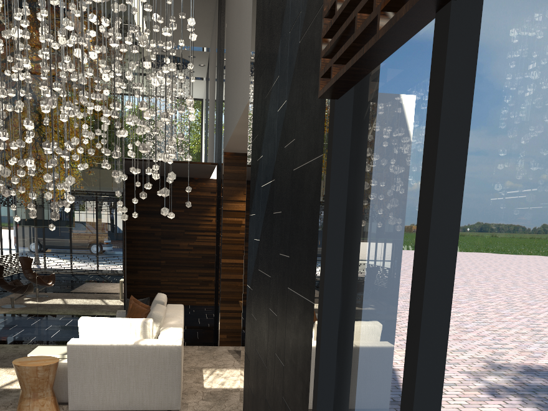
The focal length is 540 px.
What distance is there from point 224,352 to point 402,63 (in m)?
6.54

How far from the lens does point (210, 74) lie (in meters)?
9.26

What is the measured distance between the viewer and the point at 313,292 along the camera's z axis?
2085mm

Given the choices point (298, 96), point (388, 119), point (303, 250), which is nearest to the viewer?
point (388, 119)

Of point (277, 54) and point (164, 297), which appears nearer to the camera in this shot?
point (277, 54)

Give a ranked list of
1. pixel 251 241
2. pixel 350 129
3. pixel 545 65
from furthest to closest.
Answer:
1. pixel 251 241
2. pixel 350 129
3. pixel 545 65

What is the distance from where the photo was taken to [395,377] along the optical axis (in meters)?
1.22

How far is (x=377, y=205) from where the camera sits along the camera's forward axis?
1.44 metres

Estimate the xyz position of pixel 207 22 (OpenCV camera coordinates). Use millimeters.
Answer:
(-1055, -2792, 9282)

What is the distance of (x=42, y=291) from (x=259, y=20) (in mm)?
6380

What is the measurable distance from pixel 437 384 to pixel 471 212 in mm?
325

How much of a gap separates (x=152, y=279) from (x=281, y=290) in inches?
374

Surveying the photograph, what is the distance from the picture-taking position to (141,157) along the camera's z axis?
9028 millimetres

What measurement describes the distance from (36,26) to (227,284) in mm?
4377

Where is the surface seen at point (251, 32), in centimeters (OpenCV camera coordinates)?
(-18, -134, 470)

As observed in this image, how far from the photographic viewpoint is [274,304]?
298 centimetres

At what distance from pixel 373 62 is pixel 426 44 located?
6.0 inches

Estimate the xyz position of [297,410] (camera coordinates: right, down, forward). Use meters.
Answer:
(0.11, 0.89, 2.24)

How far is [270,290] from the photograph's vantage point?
10.3 ft

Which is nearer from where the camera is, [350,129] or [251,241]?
[350,129]

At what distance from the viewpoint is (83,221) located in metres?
8.84

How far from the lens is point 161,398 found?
4729 millimetres

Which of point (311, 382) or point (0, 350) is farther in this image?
point (0, 350)
